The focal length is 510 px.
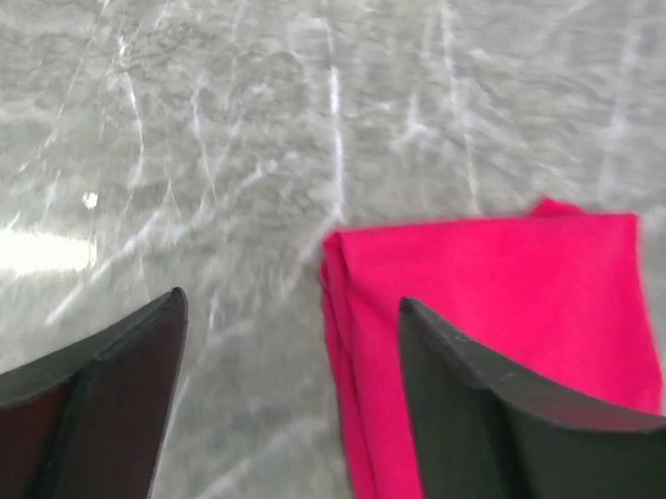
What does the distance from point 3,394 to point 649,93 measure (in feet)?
1.80

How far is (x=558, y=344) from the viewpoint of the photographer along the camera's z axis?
35.1 cm

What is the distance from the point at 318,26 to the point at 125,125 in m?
0.14

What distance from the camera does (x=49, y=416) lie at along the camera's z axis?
0.07 metres

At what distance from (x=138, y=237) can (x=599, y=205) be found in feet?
1.20

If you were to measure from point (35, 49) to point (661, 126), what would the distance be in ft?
1.67

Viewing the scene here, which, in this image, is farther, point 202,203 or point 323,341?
point 323,341

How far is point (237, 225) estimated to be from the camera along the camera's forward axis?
0.29 m

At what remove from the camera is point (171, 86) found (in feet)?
0.93

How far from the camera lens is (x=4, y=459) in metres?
0.06

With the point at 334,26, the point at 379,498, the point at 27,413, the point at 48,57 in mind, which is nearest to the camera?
the point at 27,413

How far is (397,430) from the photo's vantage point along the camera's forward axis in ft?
0.96

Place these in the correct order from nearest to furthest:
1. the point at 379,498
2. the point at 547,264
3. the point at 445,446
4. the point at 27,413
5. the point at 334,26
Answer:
the point at 27,413 → the point at 445,446 → the point at 379,498 → the point at 334,26 → the point at 547,264

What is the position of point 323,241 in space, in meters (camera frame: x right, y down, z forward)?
(-0.006, -0.005, 0.316)

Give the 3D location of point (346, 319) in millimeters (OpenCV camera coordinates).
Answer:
(8, 41, 294)

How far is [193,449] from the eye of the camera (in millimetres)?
274

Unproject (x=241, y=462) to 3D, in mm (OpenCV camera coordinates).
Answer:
(-53, 122, 285)

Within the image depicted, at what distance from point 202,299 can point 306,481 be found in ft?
0.42

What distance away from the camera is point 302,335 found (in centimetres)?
30.7

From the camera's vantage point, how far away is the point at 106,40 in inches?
10.58

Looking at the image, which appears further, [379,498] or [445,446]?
[379,498]

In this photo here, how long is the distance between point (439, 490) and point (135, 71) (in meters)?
0.26
